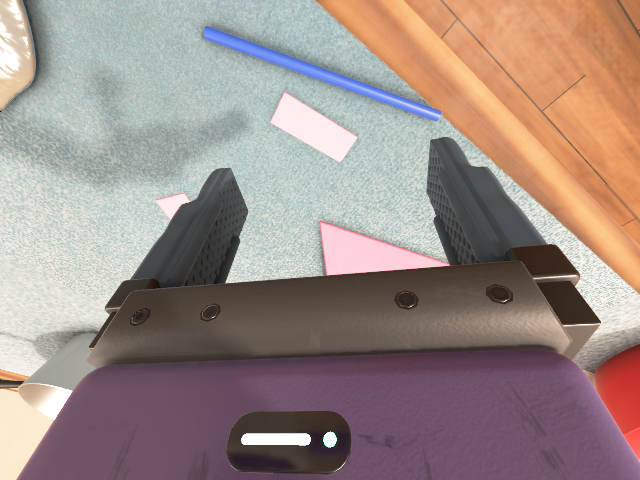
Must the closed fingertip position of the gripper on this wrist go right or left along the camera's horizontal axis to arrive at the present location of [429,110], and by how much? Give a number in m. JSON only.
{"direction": "right", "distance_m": 0.117}

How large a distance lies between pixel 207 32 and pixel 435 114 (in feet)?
0.821

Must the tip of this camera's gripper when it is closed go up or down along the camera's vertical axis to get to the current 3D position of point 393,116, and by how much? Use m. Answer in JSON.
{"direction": "up", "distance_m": 0.113}

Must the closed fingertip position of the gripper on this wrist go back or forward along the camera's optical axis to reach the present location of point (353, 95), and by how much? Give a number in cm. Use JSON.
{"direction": "forward", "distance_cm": 18.3}

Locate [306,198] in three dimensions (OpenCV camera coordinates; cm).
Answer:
(-1.9, -6.0, 42.8)

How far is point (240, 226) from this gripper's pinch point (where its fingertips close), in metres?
0.051

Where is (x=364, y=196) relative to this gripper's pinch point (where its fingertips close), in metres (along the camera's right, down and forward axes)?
(0.058, -0.031, 0.271)

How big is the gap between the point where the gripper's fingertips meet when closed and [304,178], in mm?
263

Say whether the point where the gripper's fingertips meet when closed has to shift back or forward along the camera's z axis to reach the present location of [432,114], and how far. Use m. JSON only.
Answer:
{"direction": "forward", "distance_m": 0.182}

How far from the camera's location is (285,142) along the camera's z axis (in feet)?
1.226

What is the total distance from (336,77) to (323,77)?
0.014m

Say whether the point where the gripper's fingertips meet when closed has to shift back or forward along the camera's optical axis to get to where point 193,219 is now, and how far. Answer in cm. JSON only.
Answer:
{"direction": "back", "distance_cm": 3.3}

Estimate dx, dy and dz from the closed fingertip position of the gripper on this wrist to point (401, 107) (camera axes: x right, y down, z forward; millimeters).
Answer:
(85, -116, 179)

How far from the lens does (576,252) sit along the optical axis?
47.3 centimetres

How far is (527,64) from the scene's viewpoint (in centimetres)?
93.4

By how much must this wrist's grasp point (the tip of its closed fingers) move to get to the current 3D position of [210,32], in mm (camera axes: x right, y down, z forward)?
(-112, -172, 141)

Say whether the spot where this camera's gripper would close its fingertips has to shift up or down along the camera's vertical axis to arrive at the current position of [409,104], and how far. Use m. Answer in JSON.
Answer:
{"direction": "up", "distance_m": 0.118}

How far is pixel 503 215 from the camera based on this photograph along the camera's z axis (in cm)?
8.8

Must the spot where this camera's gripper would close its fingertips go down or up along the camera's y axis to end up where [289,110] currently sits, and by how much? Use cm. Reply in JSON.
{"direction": "up", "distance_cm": 11.9}
